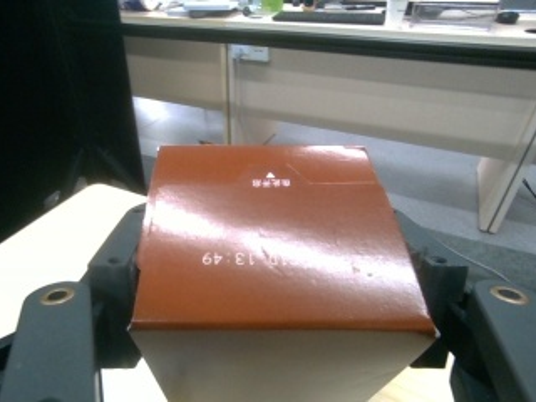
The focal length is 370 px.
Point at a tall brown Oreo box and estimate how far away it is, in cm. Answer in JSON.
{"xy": [280, 314], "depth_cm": 6.5}
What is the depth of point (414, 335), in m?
0.07
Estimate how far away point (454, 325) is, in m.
0.07
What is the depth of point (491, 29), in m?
1.22
